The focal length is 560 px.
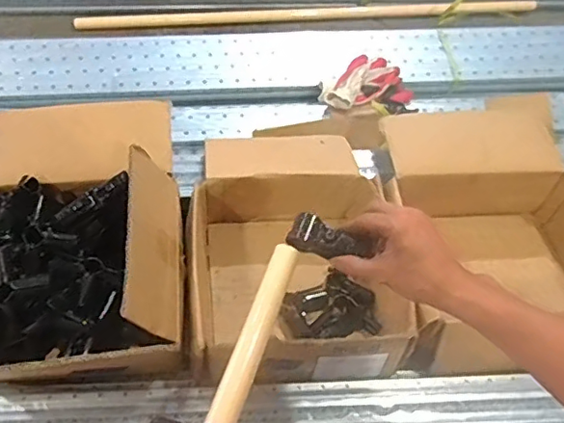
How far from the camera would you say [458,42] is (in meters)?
1.32

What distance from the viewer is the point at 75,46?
1197mm

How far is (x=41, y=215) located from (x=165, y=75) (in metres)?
0.47

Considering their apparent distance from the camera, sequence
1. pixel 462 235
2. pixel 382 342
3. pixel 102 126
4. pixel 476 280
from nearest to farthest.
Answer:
1. pixel 476 280
2. pixel 382 342
3. pixel 102 126
4. pixel 462 235

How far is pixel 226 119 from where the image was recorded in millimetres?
1148

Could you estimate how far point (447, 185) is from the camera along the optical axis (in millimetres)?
1019

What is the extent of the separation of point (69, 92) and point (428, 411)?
900 millimetres

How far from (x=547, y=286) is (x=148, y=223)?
27.58 inches

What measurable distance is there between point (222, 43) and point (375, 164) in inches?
18.40

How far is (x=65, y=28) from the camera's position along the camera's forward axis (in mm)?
1357

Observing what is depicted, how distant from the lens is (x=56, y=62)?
46.17 inches

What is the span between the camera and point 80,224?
0.85 m

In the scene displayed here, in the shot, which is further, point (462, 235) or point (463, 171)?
point (462, 235)

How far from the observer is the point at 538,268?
103.0 cm

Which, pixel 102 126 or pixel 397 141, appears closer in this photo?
pixel 102 126

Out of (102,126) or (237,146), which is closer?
(102,126)

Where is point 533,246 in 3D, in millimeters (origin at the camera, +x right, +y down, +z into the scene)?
(466, 63, 1090)

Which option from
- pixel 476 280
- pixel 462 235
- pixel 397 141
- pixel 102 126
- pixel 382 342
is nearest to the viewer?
pixel 476 280

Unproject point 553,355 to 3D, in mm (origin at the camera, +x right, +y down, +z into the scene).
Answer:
(220, 116, 481)

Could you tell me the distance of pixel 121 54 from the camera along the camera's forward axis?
47.07 inches

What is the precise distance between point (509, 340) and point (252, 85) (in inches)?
32.70

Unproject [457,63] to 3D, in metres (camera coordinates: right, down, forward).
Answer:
(0.395, -0.338, 1.296)

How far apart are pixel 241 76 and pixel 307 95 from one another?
149 mm
